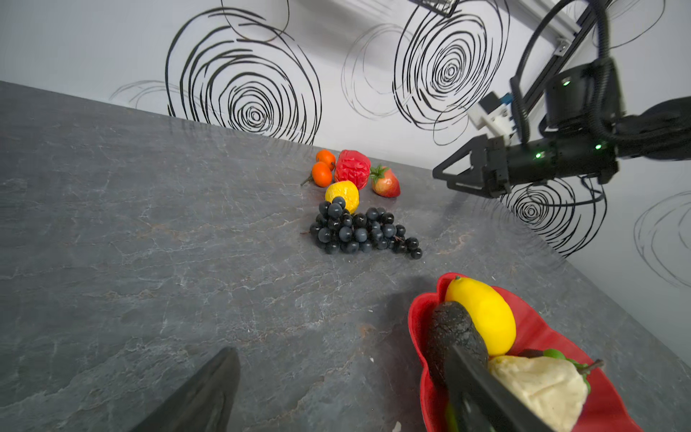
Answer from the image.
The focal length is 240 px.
To reach the horizontal middle of the picture, the lemon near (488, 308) must slide left.
In this image, the closer of the red fruit bowl near (603, 416) and the dark avocado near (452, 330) to the gripper's fingertips is the dark avocado.
The vertical direction in the picture that takes the lemon to the red fruit bowl near (603, 416) is down.
